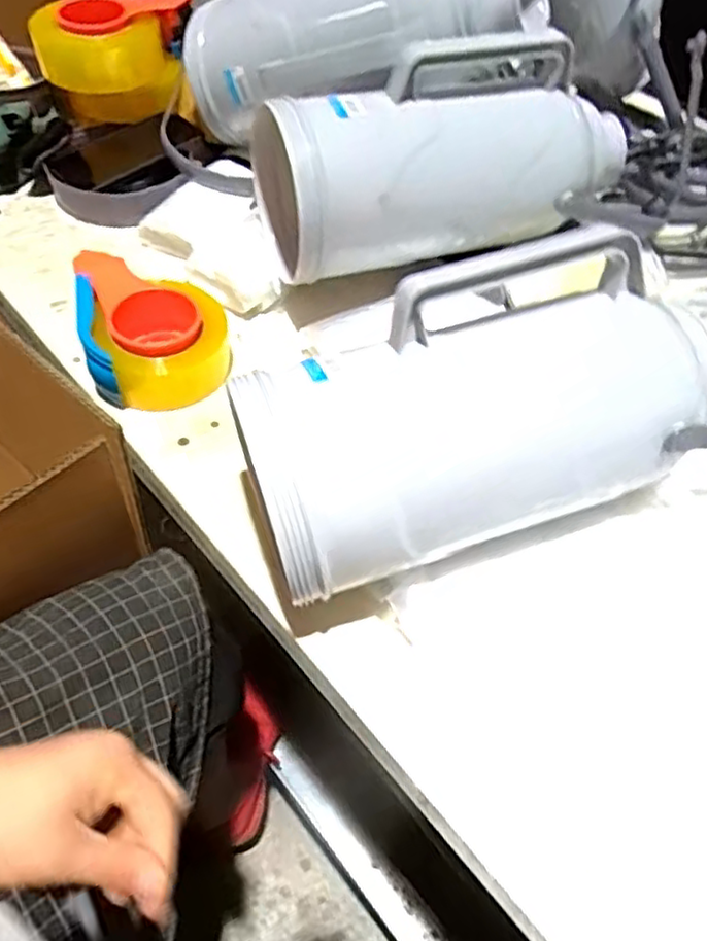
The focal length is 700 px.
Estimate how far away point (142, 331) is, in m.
0.606
